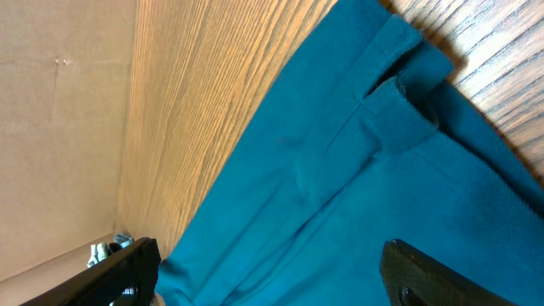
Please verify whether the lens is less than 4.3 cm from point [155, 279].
no

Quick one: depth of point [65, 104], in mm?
roughly 493 mm

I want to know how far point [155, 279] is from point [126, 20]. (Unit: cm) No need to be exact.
roughly 46 cm

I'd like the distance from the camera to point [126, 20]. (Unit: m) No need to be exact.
roughly 0.43 m

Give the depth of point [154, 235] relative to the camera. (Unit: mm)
roughly 658 mm

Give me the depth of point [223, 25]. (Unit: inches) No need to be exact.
roughly 11 in

